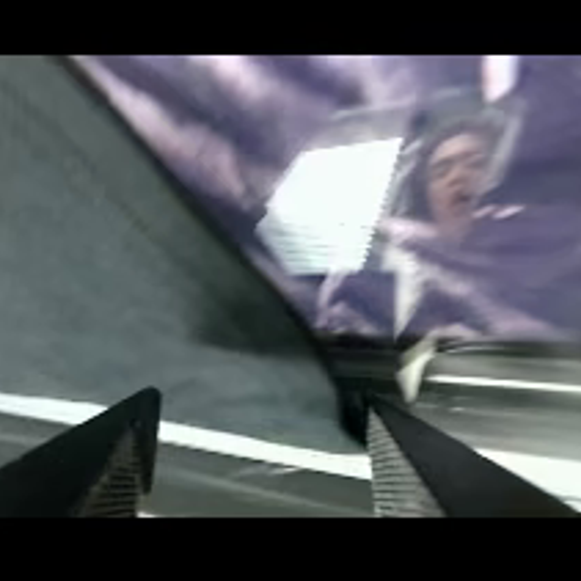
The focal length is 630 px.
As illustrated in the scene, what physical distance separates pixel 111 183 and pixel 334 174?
54 millimetres

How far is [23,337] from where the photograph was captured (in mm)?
230

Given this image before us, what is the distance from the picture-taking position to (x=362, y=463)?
23.2cm

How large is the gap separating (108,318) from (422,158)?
126mm

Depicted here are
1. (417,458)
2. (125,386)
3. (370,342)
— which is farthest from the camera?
(125,386)

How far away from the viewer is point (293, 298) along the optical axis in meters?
0.16

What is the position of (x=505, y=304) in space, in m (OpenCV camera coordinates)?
(0.046, 0.003, 0.140)

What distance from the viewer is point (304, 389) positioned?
0.638 feet

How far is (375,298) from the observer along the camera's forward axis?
6.03 inches

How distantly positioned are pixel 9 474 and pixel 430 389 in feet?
0.38

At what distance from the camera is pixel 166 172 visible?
13.7 centimetres

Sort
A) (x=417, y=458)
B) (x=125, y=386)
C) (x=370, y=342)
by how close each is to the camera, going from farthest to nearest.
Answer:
(x=125, y=386) > (x=370, y=342) > (x=417, y=458)

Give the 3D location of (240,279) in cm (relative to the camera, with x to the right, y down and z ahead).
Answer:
(-1.2, -0.3, 15.6)

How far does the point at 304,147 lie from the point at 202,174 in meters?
0.03

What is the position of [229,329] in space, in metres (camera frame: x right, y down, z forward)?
(-0.017, 0.011, 0.179)

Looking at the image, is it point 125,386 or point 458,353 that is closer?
point 458,353

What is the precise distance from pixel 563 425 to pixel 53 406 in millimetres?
230

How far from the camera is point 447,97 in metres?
0.10

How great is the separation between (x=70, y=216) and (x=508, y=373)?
0.12m

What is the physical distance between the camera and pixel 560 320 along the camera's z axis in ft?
0.46

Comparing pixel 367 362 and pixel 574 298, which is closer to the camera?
pixel 574 298

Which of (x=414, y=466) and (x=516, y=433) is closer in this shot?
(x=414, y=466)

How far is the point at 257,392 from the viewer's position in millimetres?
216
